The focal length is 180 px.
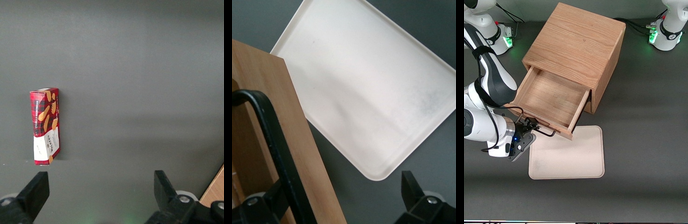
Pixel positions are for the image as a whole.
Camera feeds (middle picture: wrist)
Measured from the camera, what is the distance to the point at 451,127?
322 mm

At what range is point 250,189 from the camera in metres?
0.137

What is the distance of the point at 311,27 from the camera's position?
402mm

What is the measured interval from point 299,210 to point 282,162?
0.101ft

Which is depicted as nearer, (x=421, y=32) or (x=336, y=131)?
(x=421, y=32)

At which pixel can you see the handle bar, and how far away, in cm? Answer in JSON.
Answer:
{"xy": [271, 140], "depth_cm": 11.7}

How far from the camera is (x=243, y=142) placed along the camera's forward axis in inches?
5.77

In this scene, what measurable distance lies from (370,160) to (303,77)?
0.238m

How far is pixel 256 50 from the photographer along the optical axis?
21.0 cm

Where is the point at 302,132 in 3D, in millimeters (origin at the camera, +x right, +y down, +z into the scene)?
(-50, 25, 221)

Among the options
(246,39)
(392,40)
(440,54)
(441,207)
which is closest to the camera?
(441,207)

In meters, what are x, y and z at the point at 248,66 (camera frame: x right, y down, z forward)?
(-0.095, -0.046, 0.186)

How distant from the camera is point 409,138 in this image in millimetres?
348

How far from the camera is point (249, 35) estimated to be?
1.511ft

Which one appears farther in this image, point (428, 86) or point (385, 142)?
point (385, 142)

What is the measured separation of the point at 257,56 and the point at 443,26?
0.313m

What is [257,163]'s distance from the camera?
0.496ft

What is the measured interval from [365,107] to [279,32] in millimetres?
270
